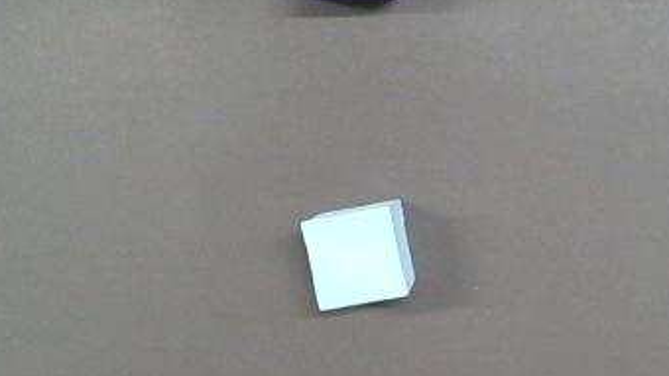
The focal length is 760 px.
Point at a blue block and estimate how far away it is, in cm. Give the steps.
Position in the image: (357, 245)
Opposite edges: (350, 210), (367, 305)
Apparent span = sqrt((367 - 350)**2 + (305 - 210)**2) = 97 px
Physical span ~ 6.2 cm
Depth = focal length * physical span / apparent span = 760 * 6.2 / 97 = 48.6 cm
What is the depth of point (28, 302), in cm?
57.1
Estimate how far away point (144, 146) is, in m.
0.55
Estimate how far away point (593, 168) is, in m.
0.53
